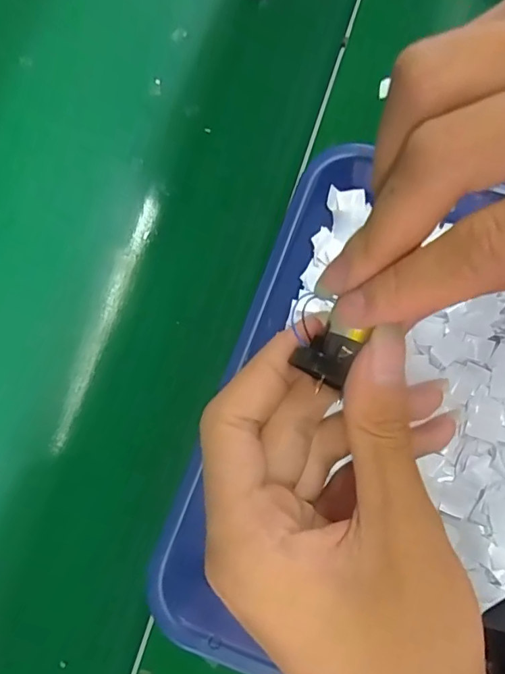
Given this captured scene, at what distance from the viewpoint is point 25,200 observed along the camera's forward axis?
0.447 meters

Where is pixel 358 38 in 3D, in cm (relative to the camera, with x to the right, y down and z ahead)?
(9.1, -23.9, 40.4)

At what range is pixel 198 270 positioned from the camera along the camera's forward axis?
18.02 inches

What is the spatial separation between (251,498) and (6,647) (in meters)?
0.376

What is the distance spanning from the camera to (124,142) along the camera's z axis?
43.3cm

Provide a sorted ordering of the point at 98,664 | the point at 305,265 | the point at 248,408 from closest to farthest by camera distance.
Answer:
the point at 248,408 < the point at 305,265 < the point at 98,664

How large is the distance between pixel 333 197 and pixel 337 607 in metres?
0.288

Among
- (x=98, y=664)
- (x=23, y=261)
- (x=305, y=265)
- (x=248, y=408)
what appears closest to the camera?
(x=248, y=408)

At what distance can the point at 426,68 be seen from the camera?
0.107 meters

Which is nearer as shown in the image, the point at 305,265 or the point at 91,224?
the point at 305,265

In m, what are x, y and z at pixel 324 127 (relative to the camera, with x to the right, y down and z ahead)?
(0.062, -0.164, 0.394)

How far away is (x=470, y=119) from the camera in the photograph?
0.341ft

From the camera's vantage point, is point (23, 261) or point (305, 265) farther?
point (23, 261)

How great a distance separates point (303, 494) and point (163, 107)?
35.2 cm

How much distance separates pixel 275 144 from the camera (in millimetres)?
414

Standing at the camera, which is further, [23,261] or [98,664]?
[23,261]

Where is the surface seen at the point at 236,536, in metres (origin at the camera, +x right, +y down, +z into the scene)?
(-0.003, 0.052, 0.122)

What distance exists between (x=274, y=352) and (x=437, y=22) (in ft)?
1.307

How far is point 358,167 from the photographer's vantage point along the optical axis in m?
0.341

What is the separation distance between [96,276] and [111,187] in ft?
0.264

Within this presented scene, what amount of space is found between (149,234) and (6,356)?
18.2 cm

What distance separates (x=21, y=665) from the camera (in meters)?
0.376

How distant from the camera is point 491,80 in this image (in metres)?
0.107
